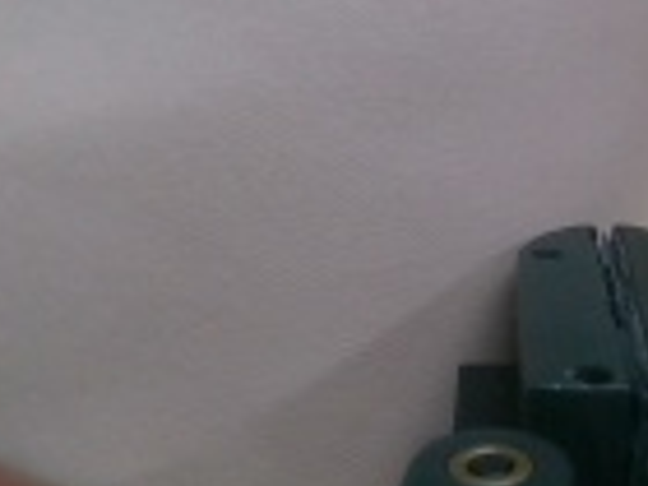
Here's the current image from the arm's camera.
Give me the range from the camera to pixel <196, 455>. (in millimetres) About 112 millimetres
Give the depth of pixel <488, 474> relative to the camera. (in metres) About 0.078 metres
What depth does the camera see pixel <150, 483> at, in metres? About 0.110 metres
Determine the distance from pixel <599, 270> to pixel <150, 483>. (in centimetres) About 5.4 centimetres
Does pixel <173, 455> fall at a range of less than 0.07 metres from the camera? No
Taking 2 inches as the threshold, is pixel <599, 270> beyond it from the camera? Yes
